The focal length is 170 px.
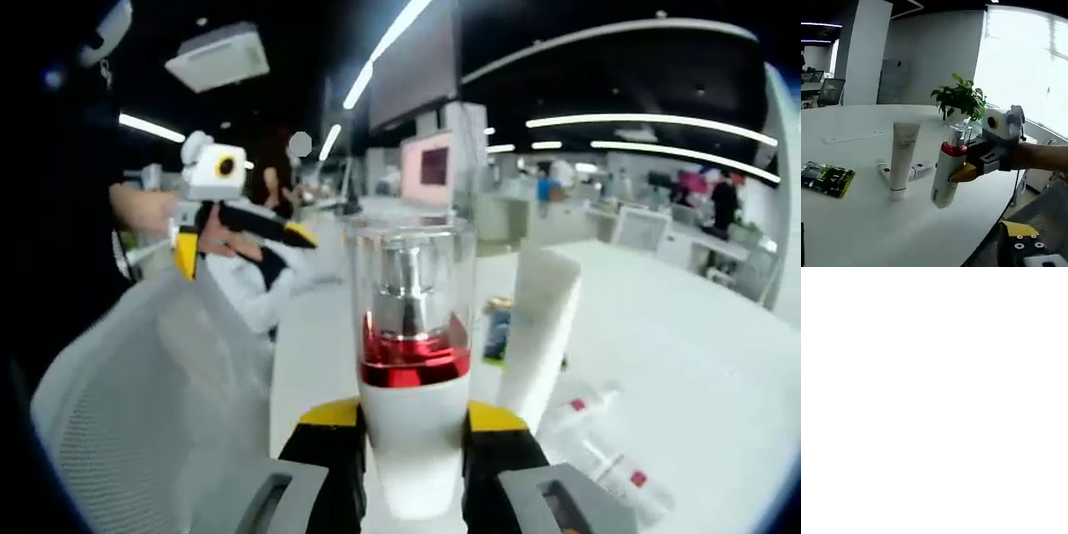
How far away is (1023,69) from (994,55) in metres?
0.540

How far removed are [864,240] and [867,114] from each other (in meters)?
0.857

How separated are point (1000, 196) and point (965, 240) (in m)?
0.240

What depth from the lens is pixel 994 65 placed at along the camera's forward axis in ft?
7.846

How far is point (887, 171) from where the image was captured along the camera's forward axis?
41.1cm

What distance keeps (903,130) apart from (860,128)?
0.507 meters

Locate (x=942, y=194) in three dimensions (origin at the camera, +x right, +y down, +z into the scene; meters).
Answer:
(0.017, 0.111, 0.290)

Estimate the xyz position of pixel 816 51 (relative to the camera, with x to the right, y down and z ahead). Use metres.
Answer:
(-4.009, -3.155, 4.280)

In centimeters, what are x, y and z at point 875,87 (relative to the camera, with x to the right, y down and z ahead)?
(-112.1, -93.5, 303.0)

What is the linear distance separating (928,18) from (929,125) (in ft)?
10.364

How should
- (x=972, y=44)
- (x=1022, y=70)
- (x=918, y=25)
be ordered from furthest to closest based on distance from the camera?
(x=918, y=25), (x=972, y=44), (x=1022, y=70)

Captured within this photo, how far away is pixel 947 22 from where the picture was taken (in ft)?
8.958

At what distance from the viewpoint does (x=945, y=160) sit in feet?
0.911

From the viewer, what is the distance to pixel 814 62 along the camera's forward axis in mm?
4340

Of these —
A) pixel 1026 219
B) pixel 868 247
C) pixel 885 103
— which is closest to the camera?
pixel 868 247

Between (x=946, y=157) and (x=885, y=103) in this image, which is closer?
(x=946, y=157)

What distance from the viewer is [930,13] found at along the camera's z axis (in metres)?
2.927

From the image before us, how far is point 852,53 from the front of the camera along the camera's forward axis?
95.08 inches

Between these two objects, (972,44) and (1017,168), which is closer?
(1017,168)

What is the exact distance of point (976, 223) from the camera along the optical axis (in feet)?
1.127

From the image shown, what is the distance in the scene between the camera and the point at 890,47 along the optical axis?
12.282 ft

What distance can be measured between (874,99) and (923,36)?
5.690 feet

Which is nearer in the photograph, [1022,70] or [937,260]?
[937,260]
